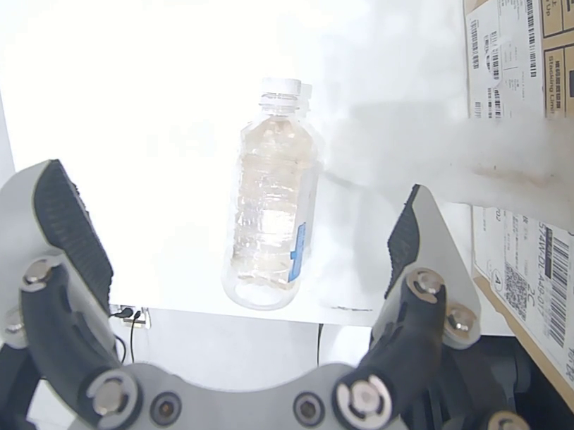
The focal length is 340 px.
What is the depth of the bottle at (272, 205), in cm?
26.6
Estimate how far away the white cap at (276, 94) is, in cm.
25.1
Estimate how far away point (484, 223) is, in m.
0.25
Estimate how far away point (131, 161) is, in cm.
33.8
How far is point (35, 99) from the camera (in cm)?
35.1
